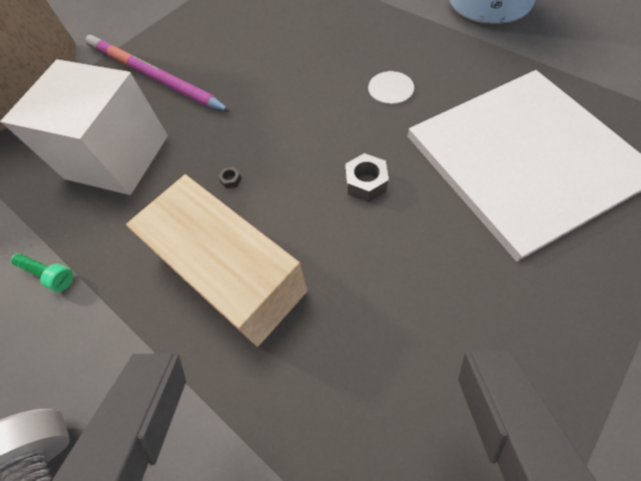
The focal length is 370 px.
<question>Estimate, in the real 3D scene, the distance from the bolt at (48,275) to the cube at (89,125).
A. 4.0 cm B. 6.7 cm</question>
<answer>B</answer>
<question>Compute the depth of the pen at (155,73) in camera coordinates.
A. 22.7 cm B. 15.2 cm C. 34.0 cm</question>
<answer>A</answer>
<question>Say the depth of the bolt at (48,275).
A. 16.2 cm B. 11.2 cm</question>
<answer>A</answer>
